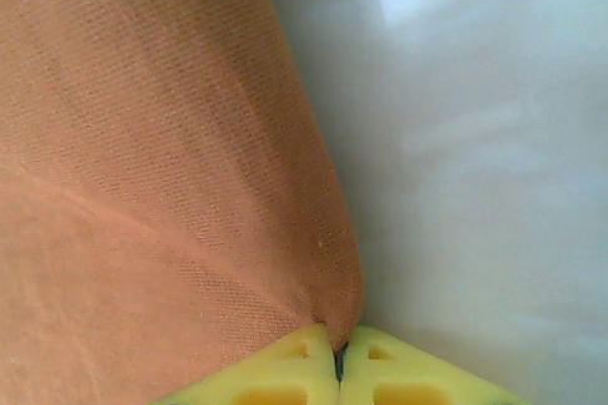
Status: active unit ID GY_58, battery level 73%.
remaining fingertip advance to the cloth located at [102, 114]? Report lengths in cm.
2.5 cm from the fingertips.

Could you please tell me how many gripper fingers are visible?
There are two gripper fingers visible.

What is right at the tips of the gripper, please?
The edge of the orange fabric

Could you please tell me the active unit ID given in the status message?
GY_58

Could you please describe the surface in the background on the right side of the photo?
A smooth, pale, slightly shiny surface

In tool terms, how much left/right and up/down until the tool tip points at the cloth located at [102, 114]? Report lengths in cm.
4.8 cm left and 4.0 cm up.

